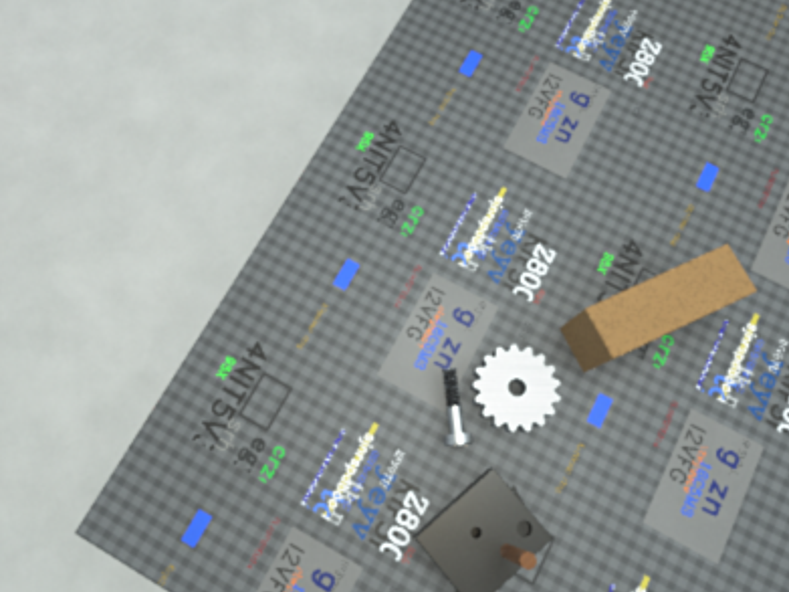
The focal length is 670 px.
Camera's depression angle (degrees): 74 degrees
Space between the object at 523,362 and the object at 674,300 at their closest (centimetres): 2 cm
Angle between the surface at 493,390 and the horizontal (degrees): 0 degrees
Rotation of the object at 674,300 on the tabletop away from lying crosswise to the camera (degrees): 25 degrees
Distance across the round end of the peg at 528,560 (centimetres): 1 cm
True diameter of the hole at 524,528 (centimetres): 1 cm
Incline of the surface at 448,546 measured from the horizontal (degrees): 0 degrees
